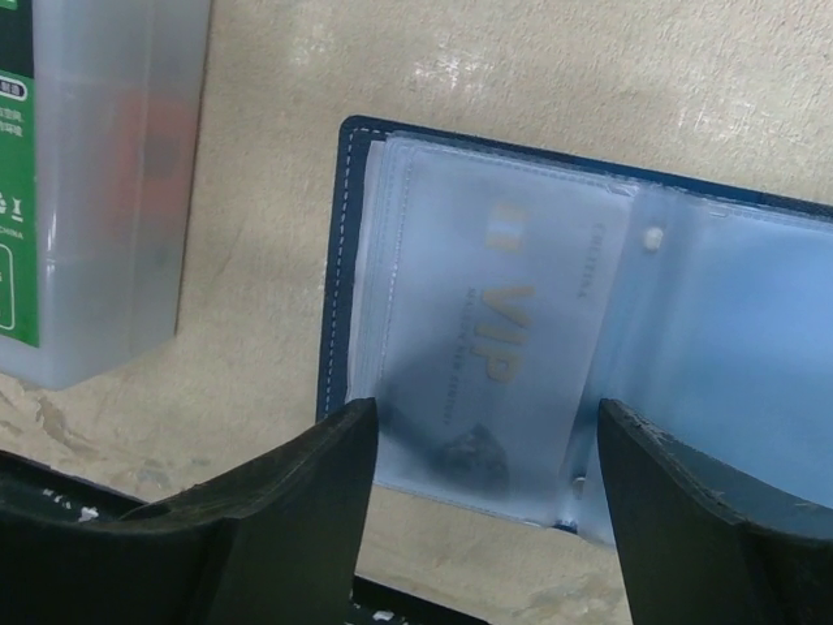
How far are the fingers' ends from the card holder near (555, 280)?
About 4.1 centimeters.
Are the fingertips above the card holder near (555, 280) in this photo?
No.
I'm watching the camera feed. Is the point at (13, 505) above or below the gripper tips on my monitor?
Below.
